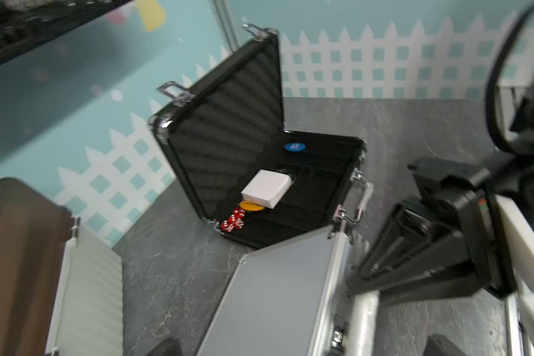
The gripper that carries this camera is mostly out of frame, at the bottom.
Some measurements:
[request] how far to strafe and how far to raise or lower to aim at the black case at (221, 135)
[reply] Left by 136 millimeters; up by 9 millimeters.
[request] left or right of the jaws: the handle at (356, 178)
[reply] Right.
[request] depth from camera for the handle at (356, 178)
[reply] Approximately 485 millimeters.
[request] I need the approach-axis distance from the fingertips to the black case at (221, 135).
[reply] Approximately 362 millimeters.
